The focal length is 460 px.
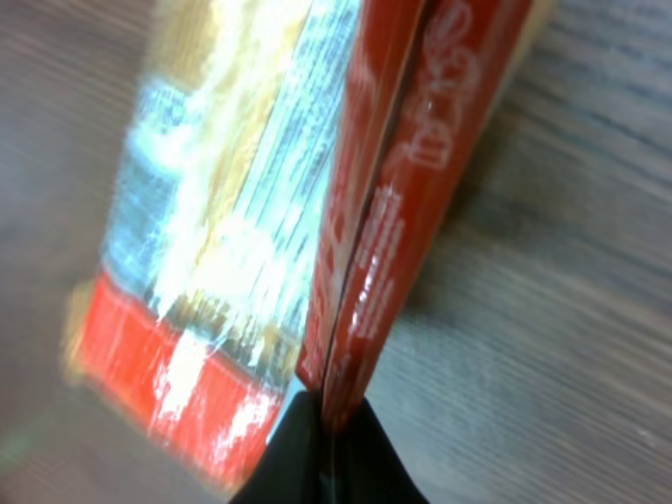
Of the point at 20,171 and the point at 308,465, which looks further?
the point at 20,171

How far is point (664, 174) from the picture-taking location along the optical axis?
10.7 cm

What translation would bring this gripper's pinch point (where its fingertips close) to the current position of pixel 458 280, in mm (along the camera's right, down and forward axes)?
(35, -26, 37)

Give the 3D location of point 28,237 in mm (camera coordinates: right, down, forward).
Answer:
(-132, -6, 194)

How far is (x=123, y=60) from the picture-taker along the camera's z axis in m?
0.15

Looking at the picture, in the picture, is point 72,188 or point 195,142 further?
point 72,188

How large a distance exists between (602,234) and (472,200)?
3.3cm

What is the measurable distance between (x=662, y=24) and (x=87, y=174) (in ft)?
0.60

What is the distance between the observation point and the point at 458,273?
5.17 inches

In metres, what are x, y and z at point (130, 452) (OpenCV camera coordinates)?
(-0.096, 0.094, 0.212)

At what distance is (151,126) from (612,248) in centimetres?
14.0

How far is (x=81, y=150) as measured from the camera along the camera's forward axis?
169 mm

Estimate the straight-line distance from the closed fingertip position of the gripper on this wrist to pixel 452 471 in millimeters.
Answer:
80

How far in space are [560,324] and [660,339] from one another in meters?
0.02

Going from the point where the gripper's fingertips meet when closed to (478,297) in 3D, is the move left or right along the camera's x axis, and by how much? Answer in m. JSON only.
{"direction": "right", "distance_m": 0.041}

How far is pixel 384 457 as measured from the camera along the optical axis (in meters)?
0.07

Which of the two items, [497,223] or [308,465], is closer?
[308,465]

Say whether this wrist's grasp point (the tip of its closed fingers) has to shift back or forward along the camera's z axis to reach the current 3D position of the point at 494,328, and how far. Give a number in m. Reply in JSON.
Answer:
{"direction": "forward", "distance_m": 0.037}

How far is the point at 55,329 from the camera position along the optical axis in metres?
0.21

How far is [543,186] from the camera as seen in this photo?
0.383ft

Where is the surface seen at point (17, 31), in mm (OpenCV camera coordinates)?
(-115, -80, 163)

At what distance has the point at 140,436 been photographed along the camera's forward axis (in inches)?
8.11

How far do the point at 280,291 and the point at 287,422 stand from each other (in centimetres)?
5.9

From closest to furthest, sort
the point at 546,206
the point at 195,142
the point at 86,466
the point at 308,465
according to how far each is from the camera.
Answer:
the point at 308,465
the point at 546,206
the point at 195,142
the point at 86,466

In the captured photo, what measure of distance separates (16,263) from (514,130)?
211 mm

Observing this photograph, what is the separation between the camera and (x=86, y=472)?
0.755ft

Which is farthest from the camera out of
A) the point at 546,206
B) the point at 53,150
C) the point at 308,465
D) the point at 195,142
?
the point at 53,150
